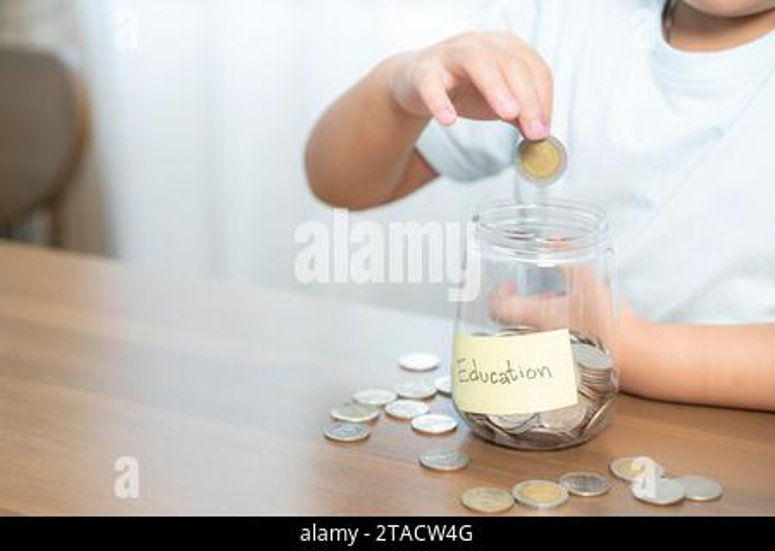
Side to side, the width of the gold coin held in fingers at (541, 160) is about 0.025 meters.
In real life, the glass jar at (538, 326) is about 0.121 meters long.
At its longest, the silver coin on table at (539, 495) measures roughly 0.026 meters.
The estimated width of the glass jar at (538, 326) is 0.080 meters.
